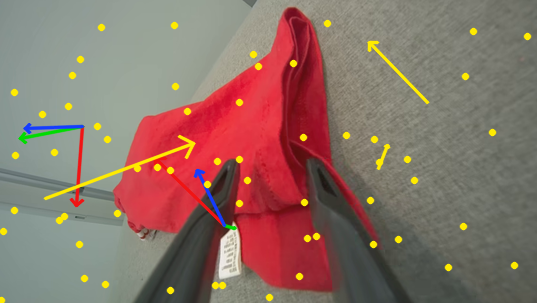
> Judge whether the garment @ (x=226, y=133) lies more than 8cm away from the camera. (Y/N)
Y
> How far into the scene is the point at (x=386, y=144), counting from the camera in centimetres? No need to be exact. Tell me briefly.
The point at (x=386, y=144) is at a depth of 10cm.
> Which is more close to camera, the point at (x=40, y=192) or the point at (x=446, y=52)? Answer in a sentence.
Of the point at (x=40, y=192) and the point at (x=446, y=52), the one in front from the camera's view is the point at (x=446, y=52).
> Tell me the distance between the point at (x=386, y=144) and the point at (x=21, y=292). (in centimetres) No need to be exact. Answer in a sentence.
The distance separating the point at (x=386, y=144) and the point at (x=21, y=292) is roughly 107cm.
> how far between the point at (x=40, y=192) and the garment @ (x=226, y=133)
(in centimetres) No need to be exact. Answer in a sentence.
The Euclidean distance from the point at (x=40, y=192) to the garment @ (x=226, y=133) measures 104cm.
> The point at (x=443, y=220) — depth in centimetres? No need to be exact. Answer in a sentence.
The range from the camera to the point at (x=443, y=220) is 8cm.
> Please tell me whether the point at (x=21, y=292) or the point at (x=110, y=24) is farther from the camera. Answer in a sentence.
Of the point at (x=21, y=292) and the point at (x=110, y=24), the more distant from the viewpoint is the point at (x=21, y=292).
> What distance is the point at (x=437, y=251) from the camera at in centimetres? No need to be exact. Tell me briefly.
The camera is separated from the point at (x=437, y=251) by 8cm.
